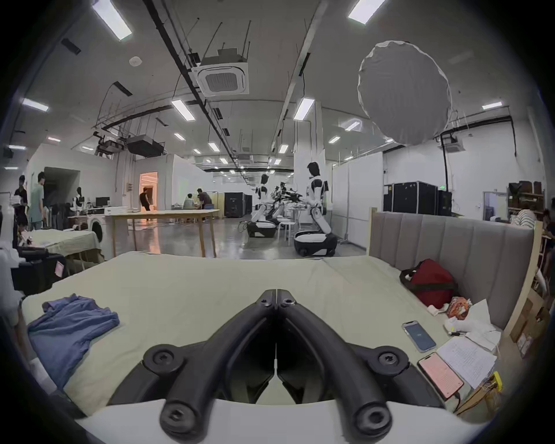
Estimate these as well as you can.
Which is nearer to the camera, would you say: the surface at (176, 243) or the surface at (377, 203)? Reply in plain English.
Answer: The surface at (377, 203) is closer.
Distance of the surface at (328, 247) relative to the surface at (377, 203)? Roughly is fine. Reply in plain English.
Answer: About 1.1 metres.
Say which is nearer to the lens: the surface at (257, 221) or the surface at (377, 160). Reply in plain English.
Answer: The surface at (377, 160) is closer.
